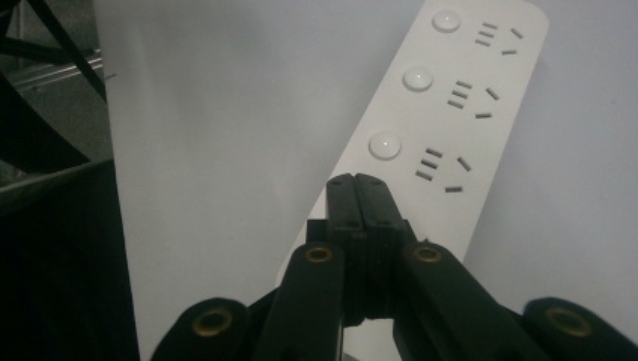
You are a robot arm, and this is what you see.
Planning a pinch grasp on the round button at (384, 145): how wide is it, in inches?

0.6 in.

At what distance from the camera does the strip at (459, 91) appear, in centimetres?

16.6 cm.

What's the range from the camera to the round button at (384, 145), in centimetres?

15.7 cm.

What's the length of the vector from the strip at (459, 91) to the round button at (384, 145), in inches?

2.0 in.

